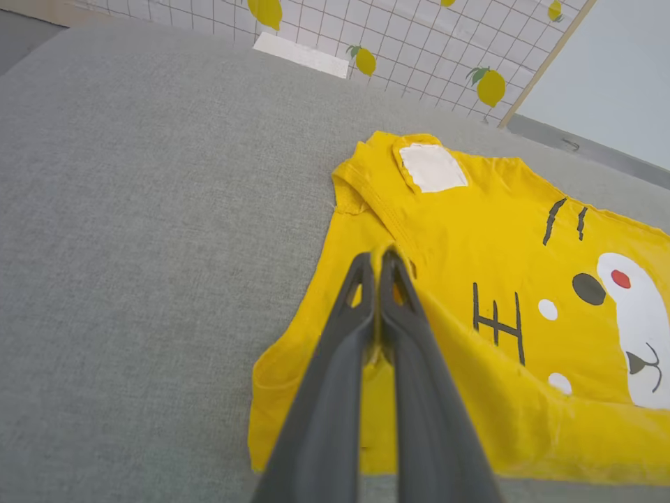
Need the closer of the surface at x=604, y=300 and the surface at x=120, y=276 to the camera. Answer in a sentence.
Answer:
Of the surface at x=604, y=300 and the surface at x=120, y=276, the camera is closer to the surface at x=120, y=276.
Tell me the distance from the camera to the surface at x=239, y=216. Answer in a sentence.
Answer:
Measured from the camera, the surface at x=239, y=216 is 240 millimeters away.
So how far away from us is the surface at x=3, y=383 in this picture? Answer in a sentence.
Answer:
The distance between the lens and the surface at x=3, y=383 is 170 millimeters.
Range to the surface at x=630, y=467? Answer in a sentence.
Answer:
The surface at x=630, y=467 appears at a camera distance of 202 millimeters.
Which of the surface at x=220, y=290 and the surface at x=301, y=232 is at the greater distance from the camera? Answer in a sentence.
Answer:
Of the surface at x=220, y=290 and the surface at x=301, y=232, the one farther from the camera is the surface at x=301, y=232.
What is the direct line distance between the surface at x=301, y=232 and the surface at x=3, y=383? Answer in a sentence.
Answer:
Measured in 3D, the distance from the surface at x=301, y=232 to the surface at x=3, y=383 is 174 millimeters.
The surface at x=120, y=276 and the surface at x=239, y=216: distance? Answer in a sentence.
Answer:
The distance from the surface at x=120, y=276 to the surface at x=239, y=216 is 78 millimeters.
